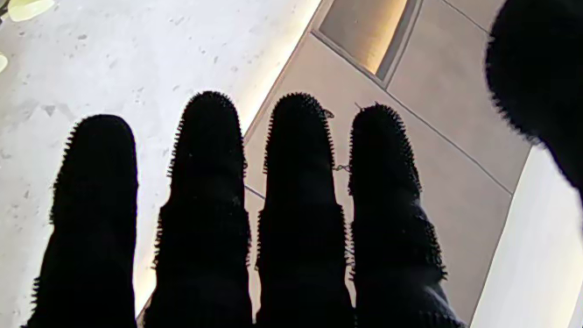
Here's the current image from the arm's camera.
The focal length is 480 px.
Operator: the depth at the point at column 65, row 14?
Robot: Approximately 21 inches
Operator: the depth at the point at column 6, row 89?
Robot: Approximately 20 inches
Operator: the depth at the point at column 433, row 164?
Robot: Approximately 31 inches
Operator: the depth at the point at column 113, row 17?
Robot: Approximately 22 inches
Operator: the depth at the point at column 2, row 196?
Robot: Approximately 20 inches
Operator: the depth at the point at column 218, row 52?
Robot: Approximately 24 inches
